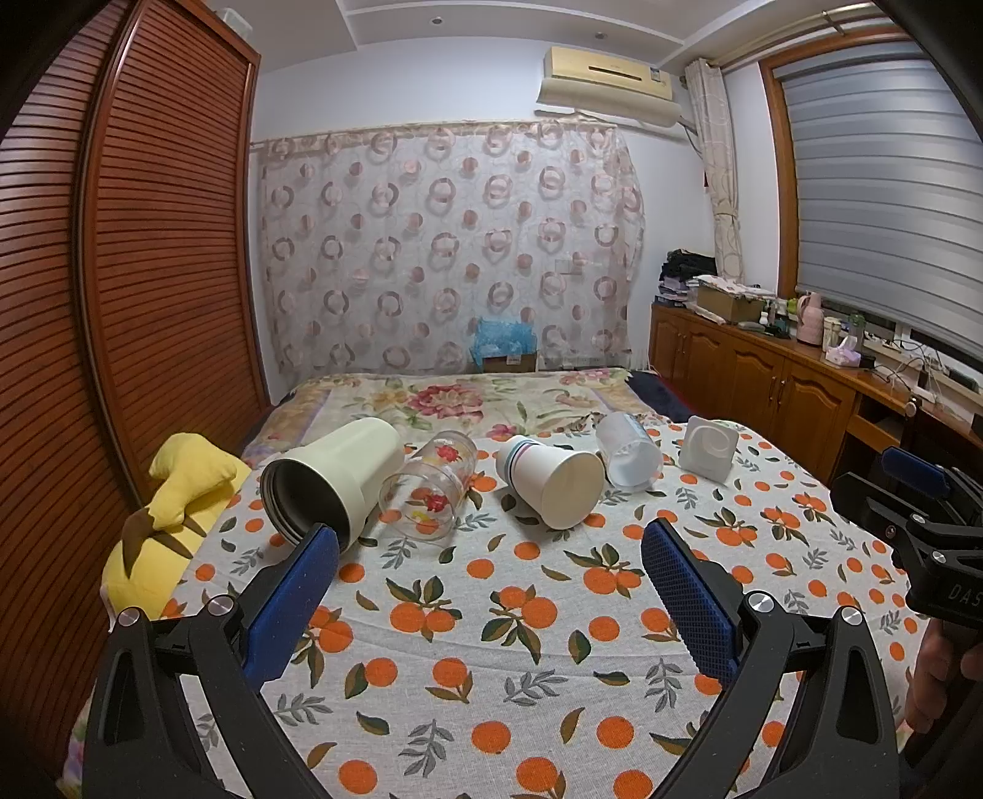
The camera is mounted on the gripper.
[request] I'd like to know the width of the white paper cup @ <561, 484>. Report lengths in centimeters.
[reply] About 5.7 cm.
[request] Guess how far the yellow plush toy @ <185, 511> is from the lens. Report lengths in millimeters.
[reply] About 433 mm.
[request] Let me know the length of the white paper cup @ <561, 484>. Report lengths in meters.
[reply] About 0.098 m.
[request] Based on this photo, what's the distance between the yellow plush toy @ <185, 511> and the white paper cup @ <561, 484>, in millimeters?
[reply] About 557 mm.
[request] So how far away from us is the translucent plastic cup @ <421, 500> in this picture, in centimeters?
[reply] About 35.2 cm.
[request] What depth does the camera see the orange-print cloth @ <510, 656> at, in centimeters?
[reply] About 20.2 cm.
